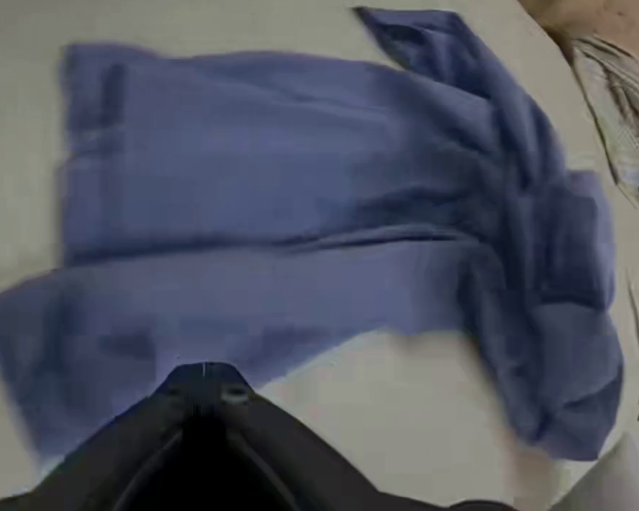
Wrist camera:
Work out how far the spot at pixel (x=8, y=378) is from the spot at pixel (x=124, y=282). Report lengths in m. 0.061 m
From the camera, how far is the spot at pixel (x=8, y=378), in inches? 4.7 in
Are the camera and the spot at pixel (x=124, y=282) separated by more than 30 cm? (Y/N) N
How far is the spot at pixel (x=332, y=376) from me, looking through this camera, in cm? 18.9 cm
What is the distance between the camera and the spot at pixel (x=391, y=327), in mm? 213 mm
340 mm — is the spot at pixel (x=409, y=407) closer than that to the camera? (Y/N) Y
